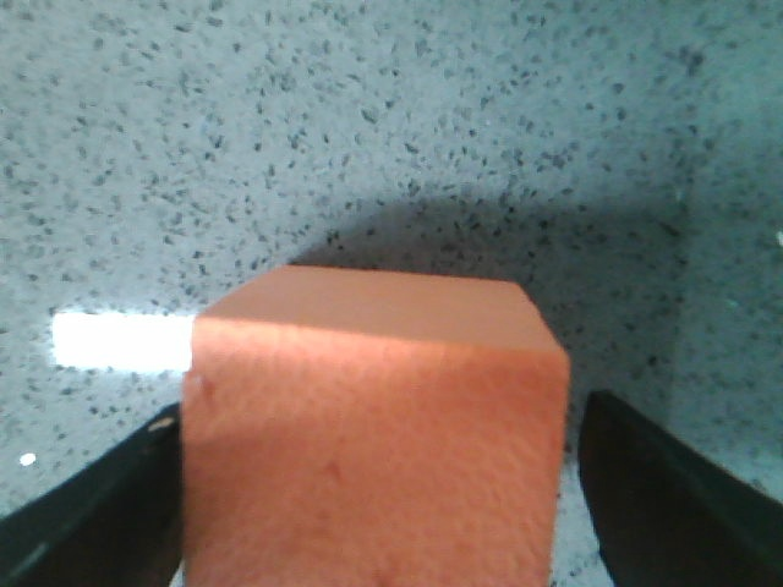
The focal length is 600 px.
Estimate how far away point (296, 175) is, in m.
0.153
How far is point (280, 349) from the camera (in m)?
0.094
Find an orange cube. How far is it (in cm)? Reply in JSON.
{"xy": [374, 427], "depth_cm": 9.4}
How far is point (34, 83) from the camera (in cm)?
15.5
